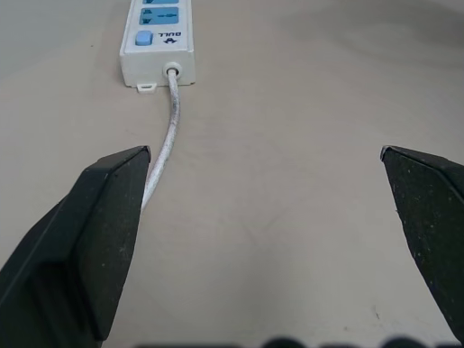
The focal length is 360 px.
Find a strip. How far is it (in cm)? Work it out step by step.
Location: (159, 13)
Edge pixels: (125, 33), (192, 29)
Apparent size = sqrt((192 - 125)^2 + (33 - 29)^2) = 67 px
Actual size ≈ 5.2 cm
Distance = focal length * actual size / apparent size = 360 * 5.2 / 67 = 27.9 cm
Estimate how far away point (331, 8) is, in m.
0.385
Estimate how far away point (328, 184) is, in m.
0.214
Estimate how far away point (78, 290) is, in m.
0.061
